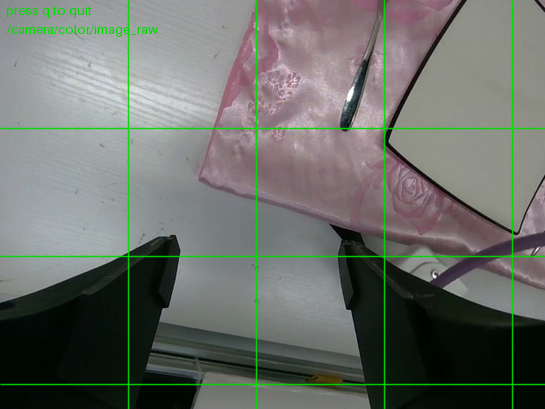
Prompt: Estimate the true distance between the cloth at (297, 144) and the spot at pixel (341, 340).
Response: 24 cm

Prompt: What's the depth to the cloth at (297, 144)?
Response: 35 cm

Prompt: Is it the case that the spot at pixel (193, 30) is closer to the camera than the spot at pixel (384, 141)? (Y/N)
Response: Y

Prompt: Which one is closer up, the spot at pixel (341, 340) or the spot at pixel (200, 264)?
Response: the spot at pixel (200, 264)

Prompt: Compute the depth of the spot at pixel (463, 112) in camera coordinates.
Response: 38 cm

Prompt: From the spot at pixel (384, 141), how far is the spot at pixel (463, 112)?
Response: 10 cm

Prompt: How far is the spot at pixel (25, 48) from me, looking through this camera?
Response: 28 cm

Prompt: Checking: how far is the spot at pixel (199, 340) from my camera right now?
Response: 37 cm

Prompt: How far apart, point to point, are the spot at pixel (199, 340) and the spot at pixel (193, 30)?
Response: 31 cm

